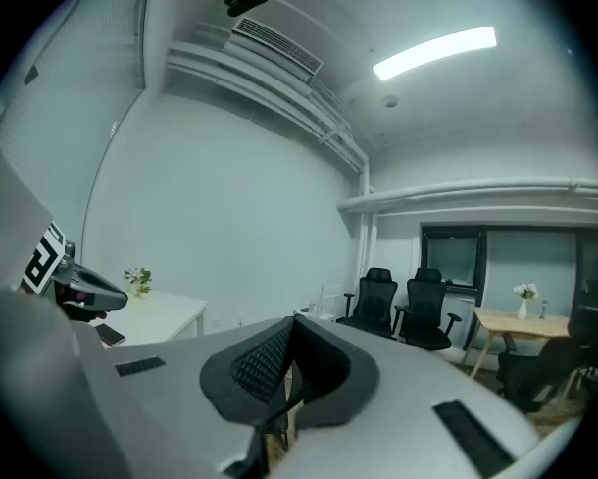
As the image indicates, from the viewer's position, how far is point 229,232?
54.74 inches

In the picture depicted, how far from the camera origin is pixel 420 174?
1.742 meters

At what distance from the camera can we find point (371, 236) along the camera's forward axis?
2233 mm

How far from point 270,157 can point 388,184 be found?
1.858 meters

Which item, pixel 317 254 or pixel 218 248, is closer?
pixel 218 248

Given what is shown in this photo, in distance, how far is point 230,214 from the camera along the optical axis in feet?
4.576

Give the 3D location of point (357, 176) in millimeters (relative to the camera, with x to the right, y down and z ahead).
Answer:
(1146, -1245, 2681)

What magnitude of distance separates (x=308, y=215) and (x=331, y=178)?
0.882m

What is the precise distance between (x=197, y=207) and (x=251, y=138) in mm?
1006

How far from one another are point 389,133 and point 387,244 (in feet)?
6.354

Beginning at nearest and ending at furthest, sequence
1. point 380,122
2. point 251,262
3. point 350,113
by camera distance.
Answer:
point 251,262, point 350,113, point 380,122

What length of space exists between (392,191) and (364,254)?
3.478ft

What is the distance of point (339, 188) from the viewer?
2.494 meters

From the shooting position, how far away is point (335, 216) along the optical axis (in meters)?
2.412

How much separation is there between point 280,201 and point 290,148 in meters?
0.793

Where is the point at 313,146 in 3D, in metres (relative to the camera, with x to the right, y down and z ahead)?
(0.225, -1.456, 2.106)

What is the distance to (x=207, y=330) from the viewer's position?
3.954ft

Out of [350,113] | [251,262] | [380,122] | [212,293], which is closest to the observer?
[212,293]

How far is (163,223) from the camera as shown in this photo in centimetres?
100.9

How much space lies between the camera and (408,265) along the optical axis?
1.907 metres

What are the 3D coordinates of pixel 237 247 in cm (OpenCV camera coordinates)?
(-62.4, 8.4, 143.8)

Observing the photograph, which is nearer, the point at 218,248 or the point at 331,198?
the point at 218,248

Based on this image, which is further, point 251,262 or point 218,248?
point 251,262
